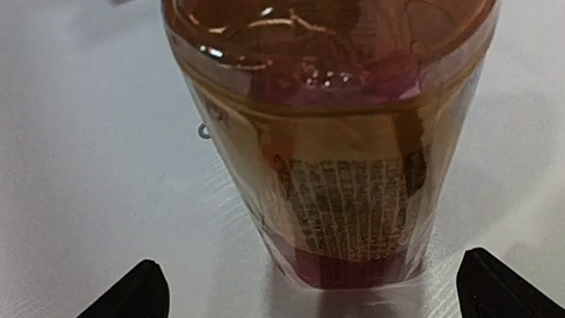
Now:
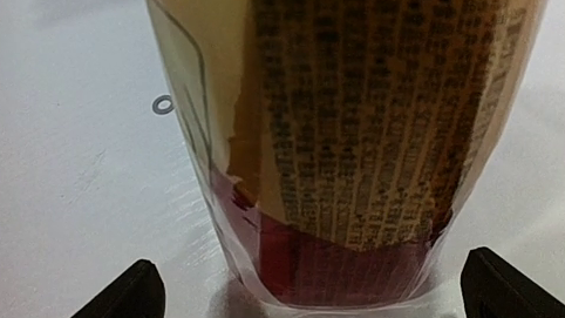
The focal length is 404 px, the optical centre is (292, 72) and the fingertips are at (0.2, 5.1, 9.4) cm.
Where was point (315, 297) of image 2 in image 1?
[335, 284]
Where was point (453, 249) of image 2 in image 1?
[441, 234]
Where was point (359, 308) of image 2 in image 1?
[367, 287]
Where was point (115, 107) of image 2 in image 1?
[166, 133]
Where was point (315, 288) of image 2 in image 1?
[334, 280]
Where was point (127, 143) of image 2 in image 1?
[182, 166]
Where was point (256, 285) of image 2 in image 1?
[294, 277]
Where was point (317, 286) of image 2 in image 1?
[335, 279]
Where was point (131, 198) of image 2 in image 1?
[193, 212]
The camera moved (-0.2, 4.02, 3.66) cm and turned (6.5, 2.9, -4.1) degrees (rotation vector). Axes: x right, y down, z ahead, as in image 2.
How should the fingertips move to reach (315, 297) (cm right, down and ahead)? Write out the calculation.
Same point in image 1: (335, 284)
Lens distortion: too large to triangulate
Estimated depth ≈ 10.8 cm
Right of the camera ≈ 0.7 cm
Down from the camera ≈ 6.7 cm
From the fingertips = (right, down, depth) − fingertips = (0.7, 6.7, 10.8) − (0.2, 5.1, 9.4) = (0.5, 1.6, 1.4) cm
Between the fingers? no
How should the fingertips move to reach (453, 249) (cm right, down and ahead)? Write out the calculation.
Same point in image 1: (441, 234)
Lens distortion: too large to triangulate
Estimated depth ≈ 12.7 cm
Right of the camera ≈ 5.7 cm
Down from the camera ≈ 6.3 cm
From the fingertips = (right, down, depth) − fingertips = (5.7, 6.3, 12.7) − (0.2, 5.1, 9.4) = (5.5, 1.2, 3.3) cm
Between the fingers? no
